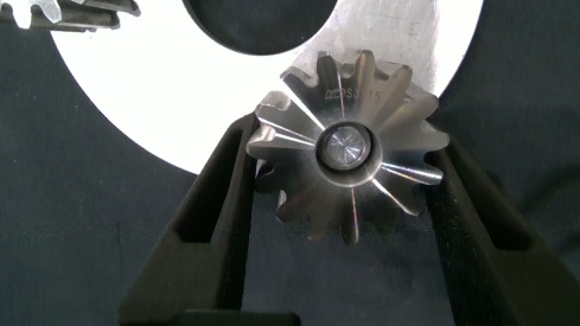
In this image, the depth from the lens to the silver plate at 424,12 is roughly 5 in.
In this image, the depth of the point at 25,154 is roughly 6 in.
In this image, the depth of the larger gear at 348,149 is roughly 4 in.
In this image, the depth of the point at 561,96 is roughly 5 in.
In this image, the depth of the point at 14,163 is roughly 6 in.
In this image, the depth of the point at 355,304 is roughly 6 in.
